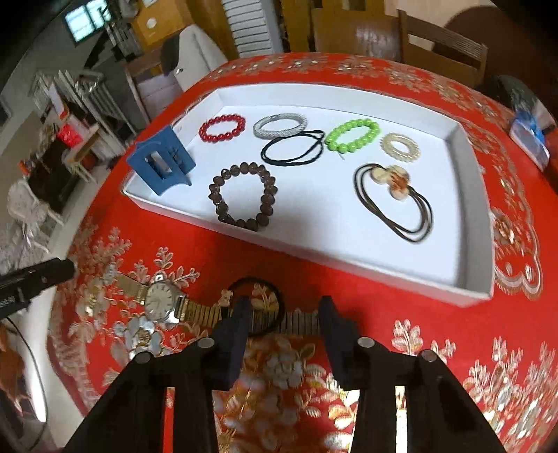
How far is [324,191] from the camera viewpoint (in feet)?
0.565

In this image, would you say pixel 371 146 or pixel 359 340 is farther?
pixel 371 146

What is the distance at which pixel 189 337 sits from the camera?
14.2cm

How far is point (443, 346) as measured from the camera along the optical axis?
108 mm

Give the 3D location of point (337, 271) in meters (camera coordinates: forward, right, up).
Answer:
(0.146, 0.039, -0.017)

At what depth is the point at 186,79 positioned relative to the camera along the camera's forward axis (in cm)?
60.4

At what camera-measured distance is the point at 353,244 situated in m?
0.150

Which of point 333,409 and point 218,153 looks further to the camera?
point 218,153

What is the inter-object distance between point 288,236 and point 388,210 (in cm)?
8.3

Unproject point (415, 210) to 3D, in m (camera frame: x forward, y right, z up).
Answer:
(0.152, 0.111, 0.030)

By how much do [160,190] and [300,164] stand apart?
15.3cm

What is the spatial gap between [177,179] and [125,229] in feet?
0.295

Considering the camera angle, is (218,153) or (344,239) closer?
(344,239)

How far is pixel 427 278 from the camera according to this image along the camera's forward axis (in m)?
0.130

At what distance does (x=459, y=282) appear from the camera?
0.123 metres

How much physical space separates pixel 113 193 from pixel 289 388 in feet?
1.098

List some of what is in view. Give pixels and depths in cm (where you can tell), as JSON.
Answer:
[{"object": "black hair tie", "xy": [258, 306]}, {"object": "red flowered worktop", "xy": [349, 278], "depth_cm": 14.2}, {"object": "gold-band watch", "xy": [160, 302]}]

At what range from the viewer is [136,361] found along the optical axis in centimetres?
6.0
